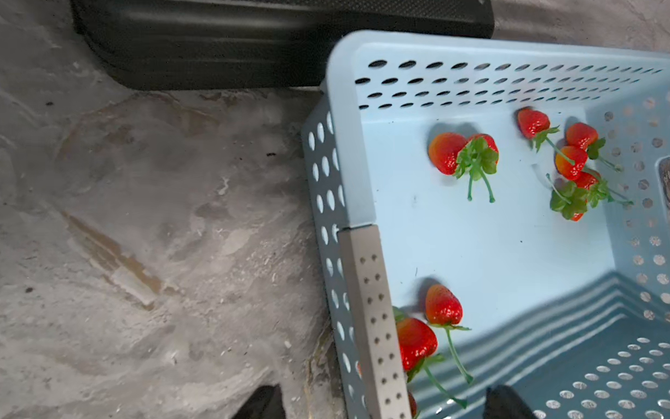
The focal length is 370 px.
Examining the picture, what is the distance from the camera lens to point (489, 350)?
241mm

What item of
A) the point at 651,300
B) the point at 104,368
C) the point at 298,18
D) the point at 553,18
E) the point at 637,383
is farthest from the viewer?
the point at 553,18

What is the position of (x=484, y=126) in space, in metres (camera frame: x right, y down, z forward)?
(0.111, -0.058, 0.259)

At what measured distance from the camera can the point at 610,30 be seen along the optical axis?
13.58 inches

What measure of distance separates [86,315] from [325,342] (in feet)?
0.346

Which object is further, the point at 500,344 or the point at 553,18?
the point at 553,18

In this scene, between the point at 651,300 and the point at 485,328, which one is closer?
the point at 485,328

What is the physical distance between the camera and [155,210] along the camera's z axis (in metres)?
0.181

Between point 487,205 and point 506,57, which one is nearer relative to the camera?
point 506,57

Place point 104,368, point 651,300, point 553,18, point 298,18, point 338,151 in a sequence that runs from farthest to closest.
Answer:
point 553,18 → point 651,300 → point 104,368 → point 298,18 → point 338,151

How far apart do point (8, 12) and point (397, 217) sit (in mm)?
196

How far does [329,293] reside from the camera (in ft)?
0.633

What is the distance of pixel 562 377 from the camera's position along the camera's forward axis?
0.797 feet

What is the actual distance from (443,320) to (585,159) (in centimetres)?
18.9

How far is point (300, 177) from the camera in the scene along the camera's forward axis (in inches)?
8.12

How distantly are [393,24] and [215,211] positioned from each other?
0.118 metres

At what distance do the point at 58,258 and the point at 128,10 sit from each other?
99 mm

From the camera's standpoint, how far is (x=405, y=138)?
0.761ft

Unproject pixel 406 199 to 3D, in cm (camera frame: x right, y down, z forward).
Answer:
(4.6, -0.6, 22.8)

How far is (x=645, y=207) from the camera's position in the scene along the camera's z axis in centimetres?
27.8

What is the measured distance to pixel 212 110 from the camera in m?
0.194

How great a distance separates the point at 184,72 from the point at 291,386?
0.147 meters

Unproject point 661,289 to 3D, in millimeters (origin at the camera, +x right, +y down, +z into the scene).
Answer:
(276, 64, 273)
